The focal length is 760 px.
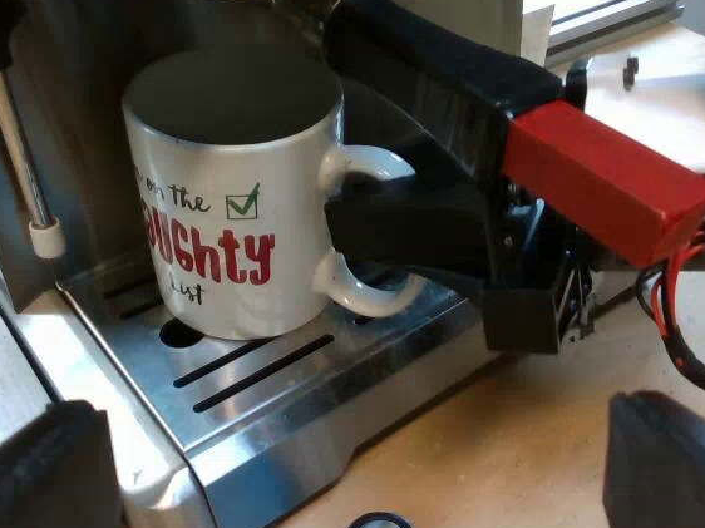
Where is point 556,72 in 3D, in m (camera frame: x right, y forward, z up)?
(0.165, 0.627, 0.156)

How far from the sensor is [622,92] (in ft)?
0.754

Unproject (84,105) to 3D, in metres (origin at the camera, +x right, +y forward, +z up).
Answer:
(-0.103, 0.297, 0.061)

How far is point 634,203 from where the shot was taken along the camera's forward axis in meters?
0.166

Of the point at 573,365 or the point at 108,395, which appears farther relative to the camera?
the point at 573,365

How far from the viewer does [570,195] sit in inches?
7.04

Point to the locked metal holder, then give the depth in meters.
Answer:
(435, 65), 0.201 meters

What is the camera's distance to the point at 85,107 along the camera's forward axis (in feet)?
0.974

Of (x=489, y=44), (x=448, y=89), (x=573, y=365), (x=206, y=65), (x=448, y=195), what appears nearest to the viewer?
(x=448, y=89)

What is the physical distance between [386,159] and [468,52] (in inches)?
2.95

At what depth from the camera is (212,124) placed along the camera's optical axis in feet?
0.919

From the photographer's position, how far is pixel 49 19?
0.887 ft

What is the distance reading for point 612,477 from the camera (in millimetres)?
117

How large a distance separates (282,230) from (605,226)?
134mm

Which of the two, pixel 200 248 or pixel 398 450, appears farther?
pixel 398 450

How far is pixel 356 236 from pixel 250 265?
0.045 metres

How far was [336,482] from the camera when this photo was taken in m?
0.332

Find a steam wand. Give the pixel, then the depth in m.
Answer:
[15,139], 0.285 m

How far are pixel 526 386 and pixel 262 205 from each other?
0.179 metres
